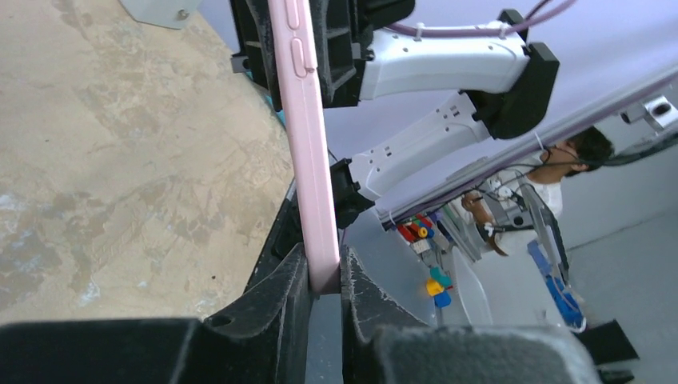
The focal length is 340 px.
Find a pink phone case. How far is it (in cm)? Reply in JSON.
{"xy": [305, 119], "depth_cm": 11.1}
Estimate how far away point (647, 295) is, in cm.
238.6
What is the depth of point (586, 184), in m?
2.672
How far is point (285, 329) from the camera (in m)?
0.078
